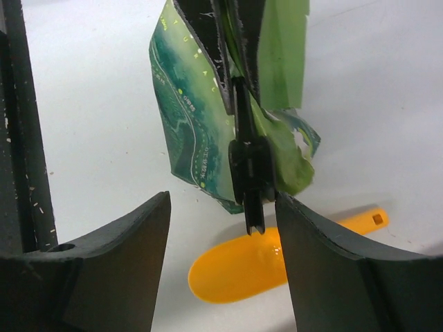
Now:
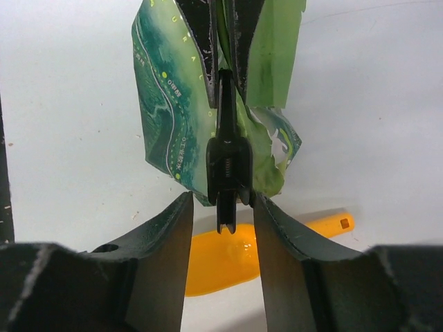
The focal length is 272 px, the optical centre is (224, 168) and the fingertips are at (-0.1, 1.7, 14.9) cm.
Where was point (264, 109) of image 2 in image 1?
[280, 111]
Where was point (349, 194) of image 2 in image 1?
[379, 190]
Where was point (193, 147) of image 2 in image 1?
[215, 156]
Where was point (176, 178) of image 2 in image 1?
[201, 187]
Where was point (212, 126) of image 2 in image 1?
[231, 133]
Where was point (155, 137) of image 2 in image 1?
[179, 150]
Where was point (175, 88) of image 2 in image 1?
[190, 103]
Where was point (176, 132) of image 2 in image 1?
[199, 143]
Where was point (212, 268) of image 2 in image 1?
[244, 273]
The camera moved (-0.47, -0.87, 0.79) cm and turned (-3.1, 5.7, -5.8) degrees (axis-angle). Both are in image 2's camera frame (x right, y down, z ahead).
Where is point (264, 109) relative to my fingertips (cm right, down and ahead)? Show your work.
Match in image 1: (280, 111)
Lens distortion: small
With the camera's turn undone = (280, 111) rotated by (3.1, -5.7, 5.8) degrees = (259, 101)
Disparity in y = 101 - 109 = -8 px, too small to triangulate
Estimated depth ≈ 20.5 cm
Right of the camera = (x - centre x) * depth / focal length = (264 - 224) * 20.5 / 272 = 3.0 cm
Down from the camera = (y - centre y) * depth / focal length = (109 - 168) * 20.5 / 272 = -4.4 cm
From the fingertips = (right, down, depth) - fingertips = (3.0, -4.4, 20.5) - (-0.1, 1.7, 14.9) = (3.1, -6.1, 5.6) cm
Would closing now pinch that exact spot? no
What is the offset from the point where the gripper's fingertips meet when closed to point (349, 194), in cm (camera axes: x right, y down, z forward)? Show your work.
Match in image 1: (379, 190)
Lens distortion: small
With the camera's turn undone = (379, 190) rotated by (3.1, -5.7, 5.8) degrees = (342, 188)
Disparity in x = 342 - 349 = -7 px, too small to triangulate
Estimated depth ≈ 34.6 cm
Right of the camera = (x - centre x) * depth / focal length = (349 - 224) * 34.6 / 272 = 15.9 cm
Down from the camera = (y - centre y) * depth / focal length = (194 - 168) * 34.6 / 272 = 3.3 cm
From the fingertips = (right, down, depth) - fingertips = (15.9, 3.3, 34.6) - (-0.1, 1.7, 14.9) = (16.0, 1.6, 19.7) cm
Would closing now pinch that exact spot? no
